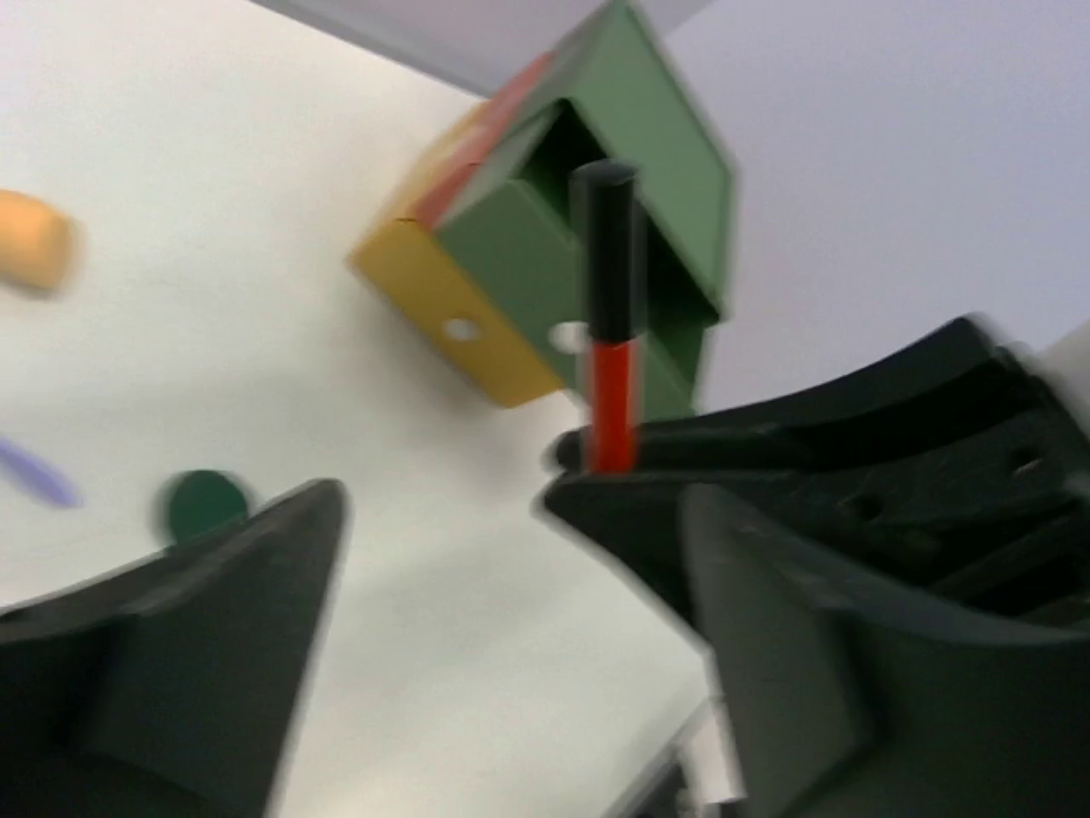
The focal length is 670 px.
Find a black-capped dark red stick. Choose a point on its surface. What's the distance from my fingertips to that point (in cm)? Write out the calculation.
Where the fingertips would meet: at (511, 497), depth ≈ 14.9 cm
Black-capped dark red stick: at (607, 212), depth ≈ 13.7 cm
Ahead = object depth - fingertip depth = 13.7 - 14.9 = -1.2 cm
Right of the fingertips ≈ 2.0 cm
Down from the fingertips ≈ -6.0 cm
Straight-line distance = √(ahead² + right² + down²) = √((-1.2)² + 2.0² + (-6.0)²) = 6.4 cm
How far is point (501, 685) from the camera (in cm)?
49.9
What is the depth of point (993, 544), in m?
0.14
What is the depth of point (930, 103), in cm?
62.7
